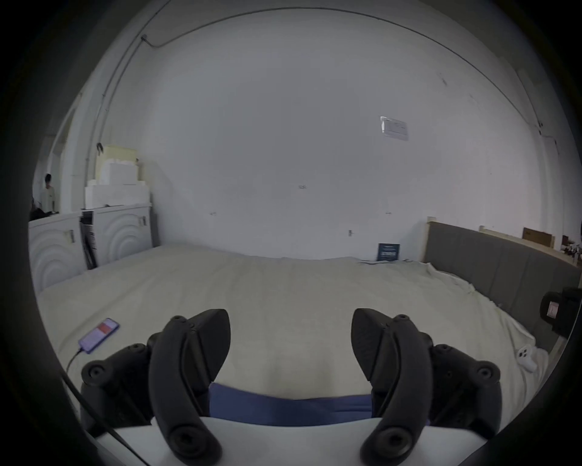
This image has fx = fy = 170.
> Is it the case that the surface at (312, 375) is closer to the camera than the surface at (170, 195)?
yep
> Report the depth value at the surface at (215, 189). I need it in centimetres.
115.1cm
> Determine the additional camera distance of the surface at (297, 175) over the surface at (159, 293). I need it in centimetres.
57.3cm
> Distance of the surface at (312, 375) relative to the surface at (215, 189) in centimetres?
122.3cm
